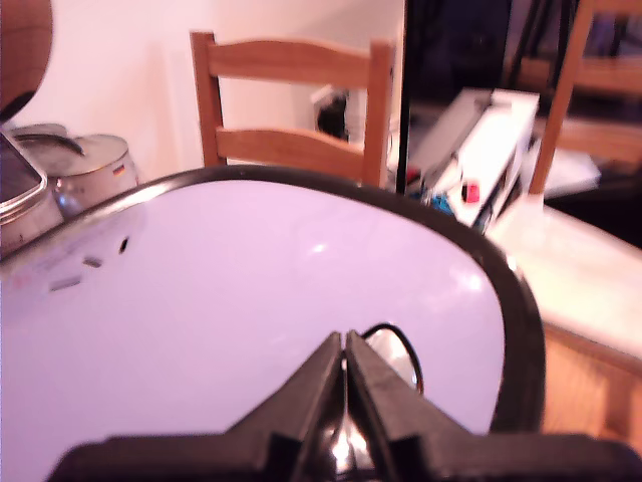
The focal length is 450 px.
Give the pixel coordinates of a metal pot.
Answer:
[85, 171]

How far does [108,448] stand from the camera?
5.7cm

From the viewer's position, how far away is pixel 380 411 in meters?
0.09

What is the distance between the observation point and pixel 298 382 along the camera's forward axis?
3.91 inches

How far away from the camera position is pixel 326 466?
0.10 metres

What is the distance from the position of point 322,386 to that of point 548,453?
0.05m

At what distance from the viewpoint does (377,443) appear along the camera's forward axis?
0.275ft

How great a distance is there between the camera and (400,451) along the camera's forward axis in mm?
67

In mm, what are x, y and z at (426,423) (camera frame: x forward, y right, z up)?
(81, 18, -33)

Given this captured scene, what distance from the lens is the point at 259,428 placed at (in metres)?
0.08

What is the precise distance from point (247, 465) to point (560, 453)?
37 millimetres

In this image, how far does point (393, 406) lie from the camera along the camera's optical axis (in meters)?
0.09

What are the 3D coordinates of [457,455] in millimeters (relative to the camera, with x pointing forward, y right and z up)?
(54, 16, -25)
